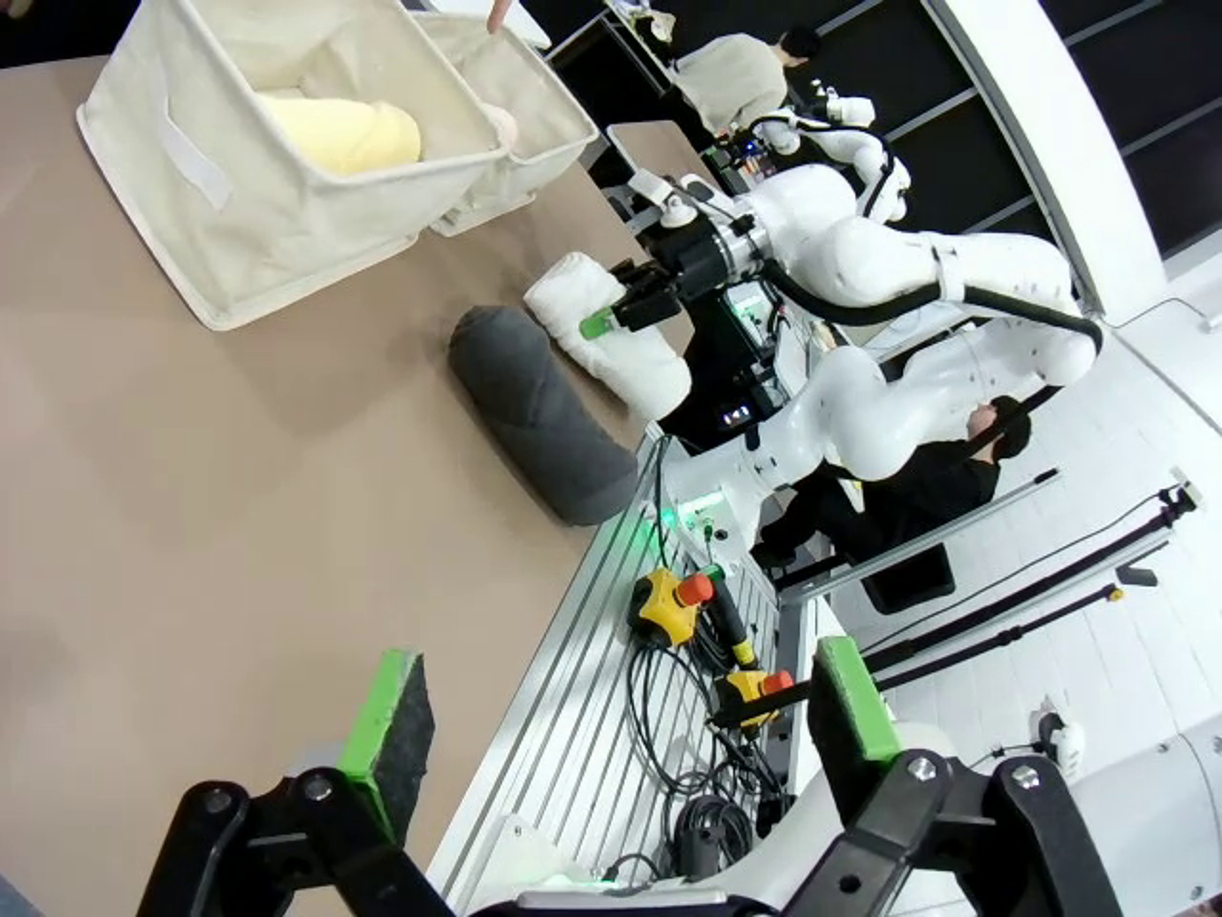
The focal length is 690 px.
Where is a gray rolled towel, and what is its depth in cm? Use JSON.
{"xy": [545, 413], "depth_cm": 55.7}
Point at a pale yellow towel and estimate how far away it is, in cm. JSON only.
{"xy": [348, 130], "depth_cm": 46.8}
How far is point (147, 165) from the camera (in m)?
0.336
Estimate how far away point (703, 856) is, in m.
0.698
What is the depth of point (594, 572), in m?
0.873
